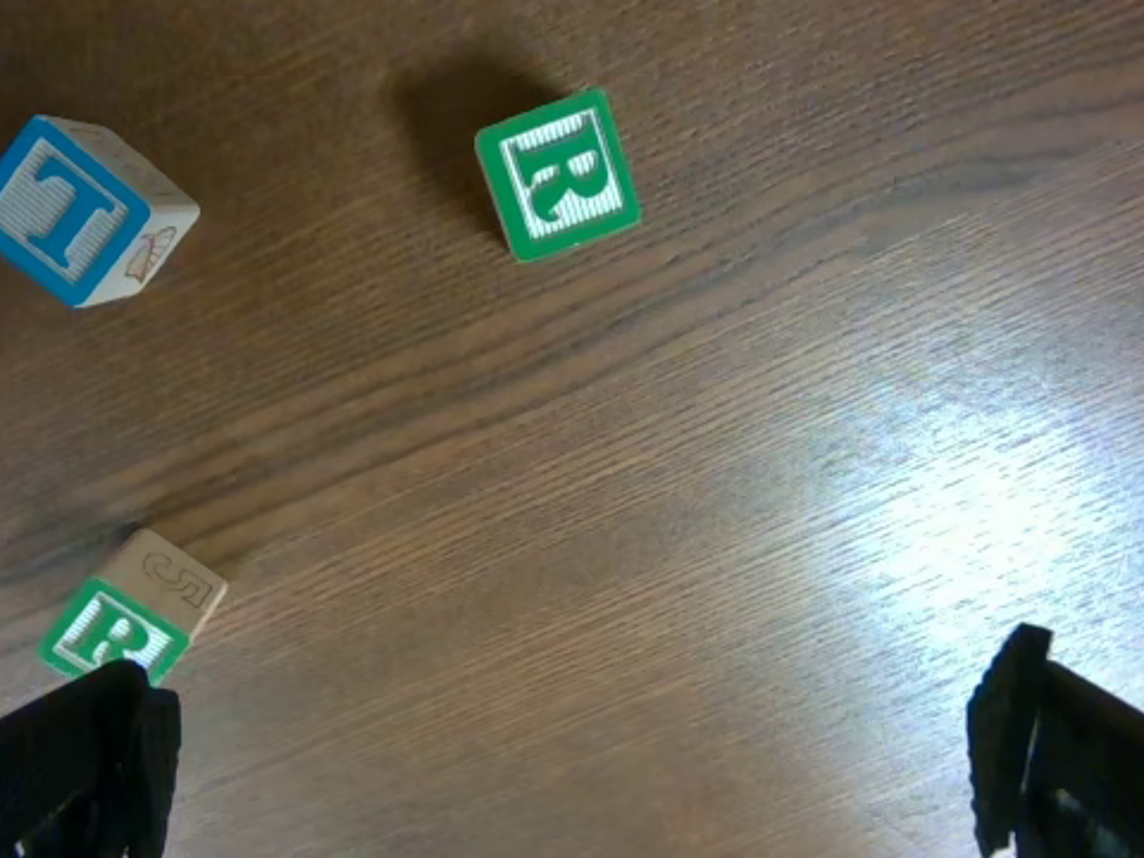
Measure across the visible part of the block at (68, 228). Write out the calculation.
Actual size ≈ 3.7 cm
Endpoints: (33, 276), (129, 148)
Apparent size = √((129 - 33)² + (276 - 148)²) = 160 px
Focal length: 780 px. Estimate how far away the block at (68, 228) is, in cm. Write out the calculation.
Distance from the camera = focal length · actual size / apparent size = 780 · 3.7 / 160 = 18.0 cm
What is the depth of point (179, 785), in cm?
24.7
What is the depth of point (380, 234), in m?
0.203
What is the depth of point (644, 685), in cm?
24.7
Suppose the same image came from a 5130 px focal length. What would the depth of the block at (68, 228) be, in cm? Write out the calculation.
Distance from the camera = focal length · actual size / apparent size = 5130 · 3.7 / 160 = 118.6 cm
